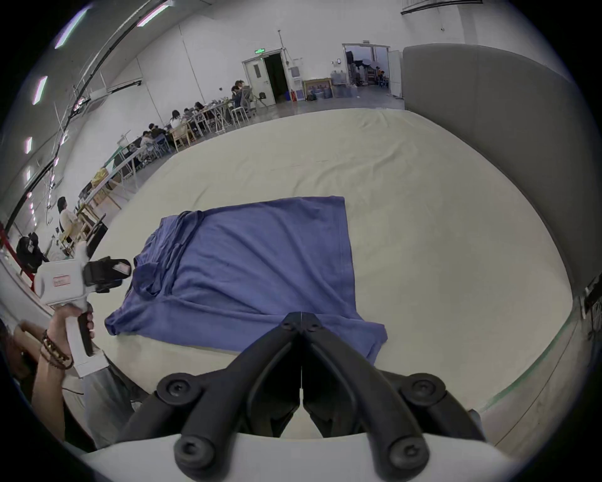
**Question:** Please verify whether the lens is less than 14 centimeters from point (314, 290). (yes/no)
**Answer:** No.

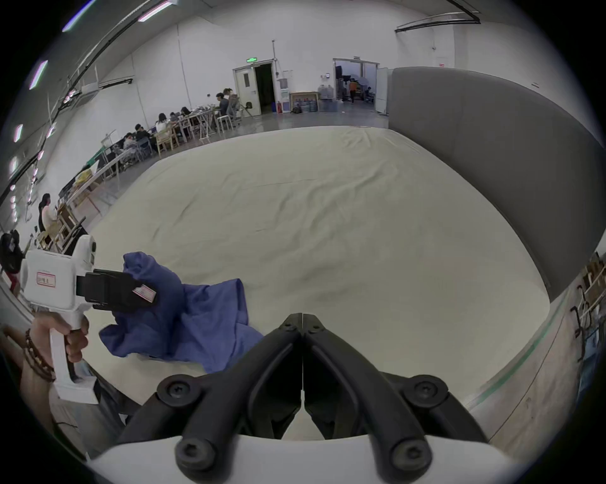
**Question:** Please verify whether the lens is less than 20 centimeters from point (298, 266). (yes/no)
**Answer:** No.

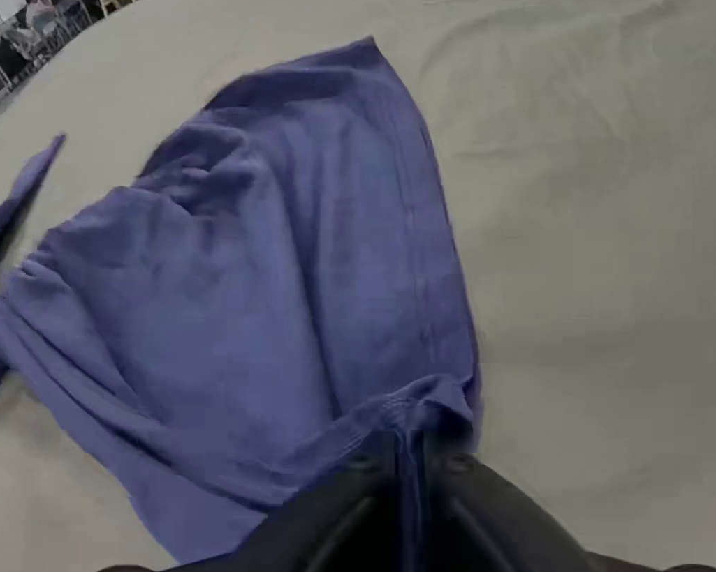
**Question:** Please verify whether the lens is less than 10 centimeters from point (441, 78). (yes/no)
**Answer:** No.

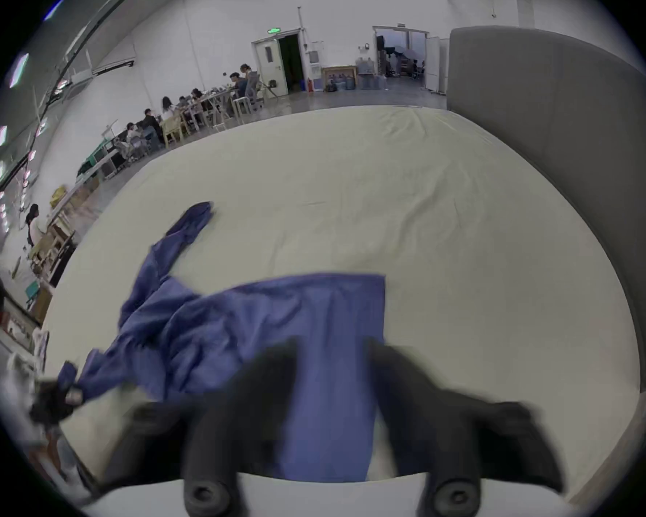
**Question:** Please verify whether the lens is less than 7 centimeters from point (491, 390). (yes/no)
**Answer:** No.

